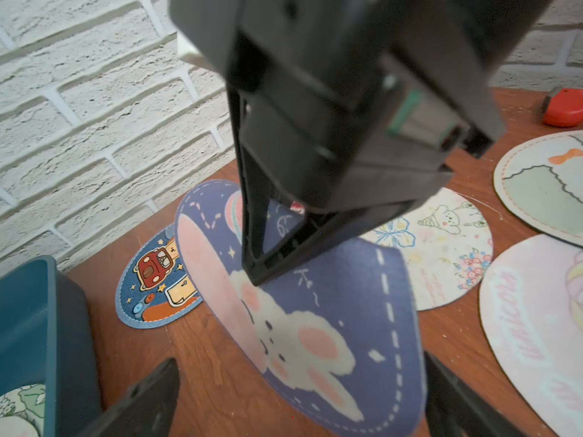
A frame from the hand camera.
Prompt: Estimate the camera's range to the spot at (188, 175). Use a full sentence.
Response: The spot at (188, 175) lies at roughly 49.2 centimetres from the camera.

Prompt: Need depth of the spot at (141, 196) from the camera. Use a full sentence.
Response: From where the picture was taken, the spot at (141, 196) is about 46.2 centimetres away.

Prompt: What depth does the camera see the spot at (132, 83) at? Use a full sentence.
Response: The z-distance from the camera to the spot at (132, 83) is 39.6 centimetres.

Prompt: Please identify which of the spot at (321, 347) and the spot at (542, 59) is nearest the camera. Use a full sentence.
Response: Of the spot at (542, 59) and the spot at (321, 347), the one nearer the lens is the spot at (321, 347).

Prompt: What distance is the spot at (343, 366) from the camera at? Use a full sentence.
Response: From the viewpoint of this photo, the spot at (343, 366) is 9.6 centimetres away.

